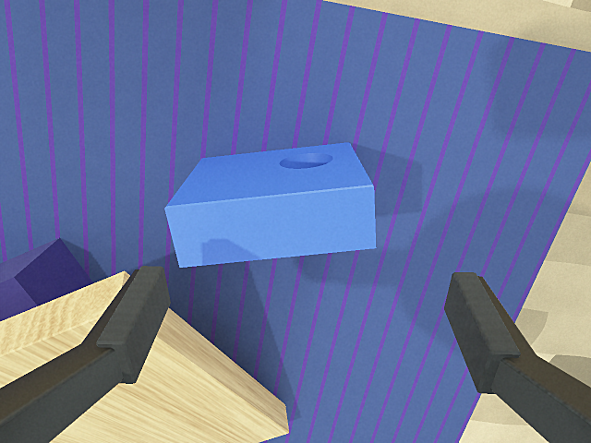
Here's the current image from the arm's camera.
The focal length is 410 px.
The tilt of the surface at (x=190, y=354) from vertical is 1°.
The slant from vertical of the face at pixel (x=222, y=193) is 0°.
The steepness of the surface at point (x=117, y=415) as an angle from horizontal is 22°.
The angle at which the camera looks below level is 66°.
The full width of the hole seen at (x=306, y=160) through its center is 2.1 cm.
